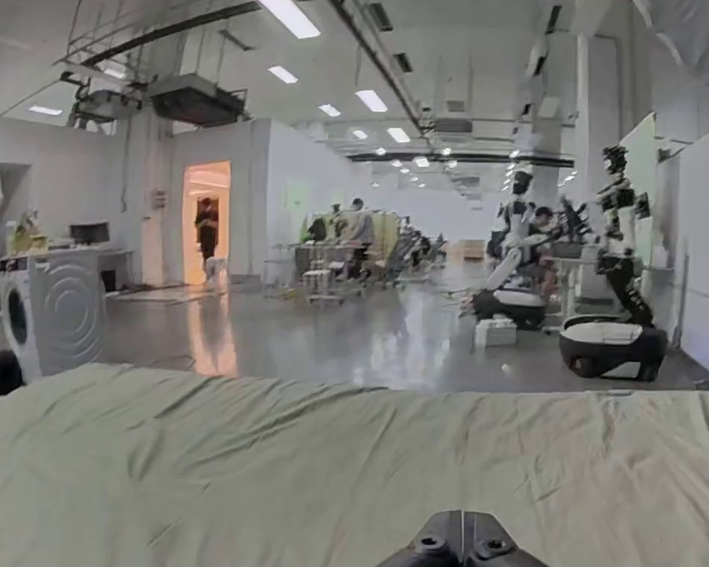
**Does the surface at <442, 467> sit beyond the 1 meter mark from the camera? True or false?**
False.

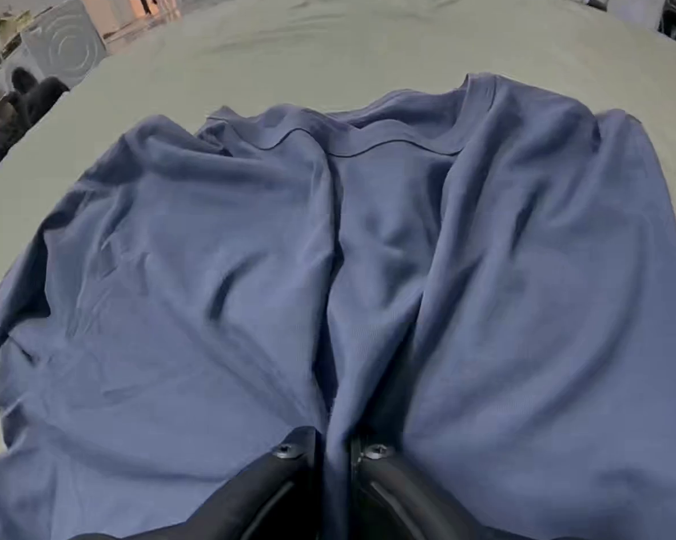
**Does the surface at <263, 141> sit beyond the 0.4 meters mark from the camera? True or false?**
False.

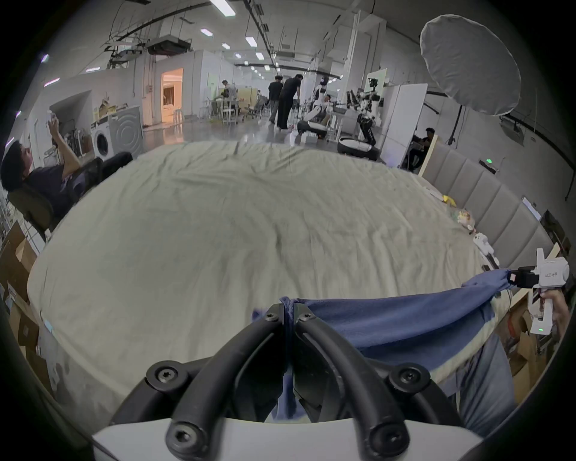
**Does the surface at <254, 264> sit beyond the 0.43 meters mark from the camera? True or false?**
False.

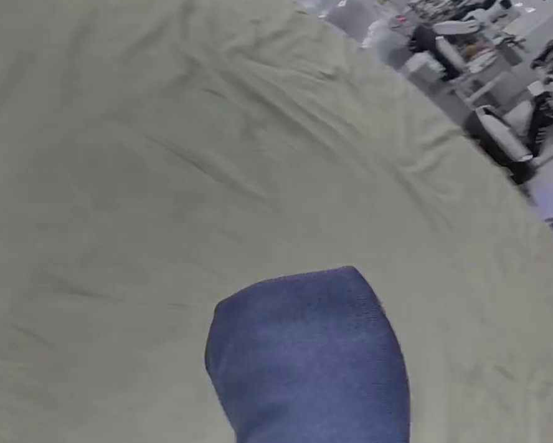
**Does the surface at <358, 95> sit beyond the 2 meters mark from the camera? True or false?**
False.

